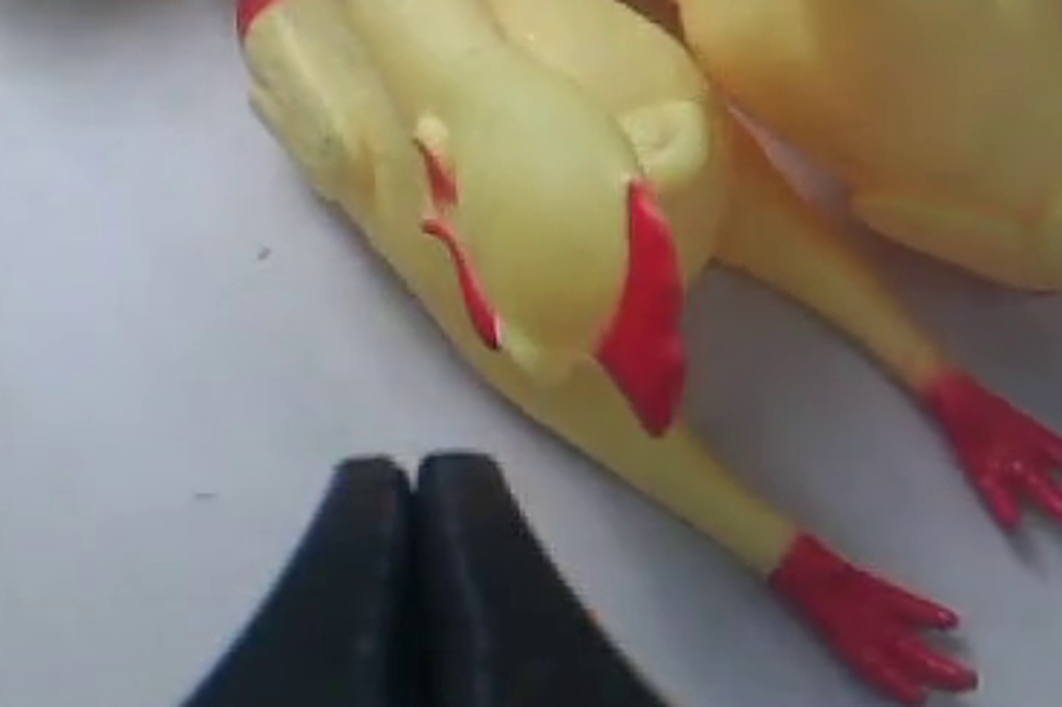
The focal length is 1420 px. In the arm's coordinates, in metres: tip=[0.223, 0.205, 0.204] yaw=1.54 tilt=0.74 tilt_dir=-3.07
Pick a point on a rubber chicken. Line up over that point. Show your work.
Rubber chicken: pixel (344, 53)
Going straight down, the gripper lands at: (468, 676)
Error right in the image ≈ -0.028 m
Error up in the image ≈ 0.132 m
Image right, in the arm's axes = (cos(yaw), sin(yaw)) = (cos(1.54), sin(1.54)) = (0.031, 1.000)
Image up, in the arm's axes = (-sin(yaw), cos(yaw)) = (-1.000, 0.031)
Move = error right × image right + error up × image up = -0.028 × (0.031, 1.000) + 0.132 × (-1.000, 0.031) = (-0.133, -0.024) m
Target = tip + move = (0.223, 0.205) + (-0.133, -0.024) = (0.090, 0.181) m
Length of the move = √((-0.133)² + (-0.024)²) = 0.135 m
Already lined up (within 0.02 m)? 0.135 ≥ 0.02, so no
